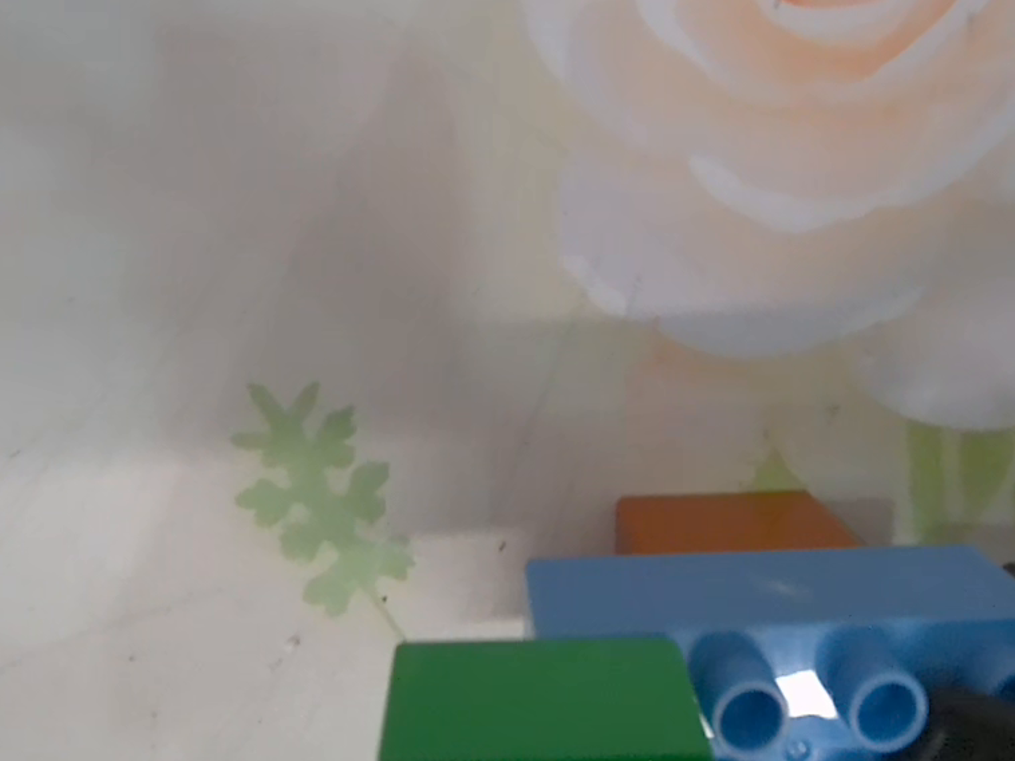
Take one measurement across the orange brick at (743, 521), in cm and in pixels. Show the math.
Physical size ≈ 3.7 cm
Endpoints: (616, 527), (837, 518)
Size in the image = sqrt((837 - 616)^2 + (527 - 518)^2) = 221 px
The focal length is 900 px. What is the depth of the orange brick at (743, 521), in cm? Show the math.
Distance from the camera = focal length * physical size / size in the image = 900 * 3.7 / 221 = 15.1 cm
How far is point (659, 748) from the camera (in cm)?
8.3
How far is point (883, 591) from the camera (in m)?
0.116
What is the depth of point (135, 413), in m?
0.135
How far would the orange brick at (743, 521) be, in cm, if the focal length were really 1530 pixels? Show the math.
Distance from the camera = focal length * physical size / size in the image = 1530 * 3.7 / 221 = 25.6 cm
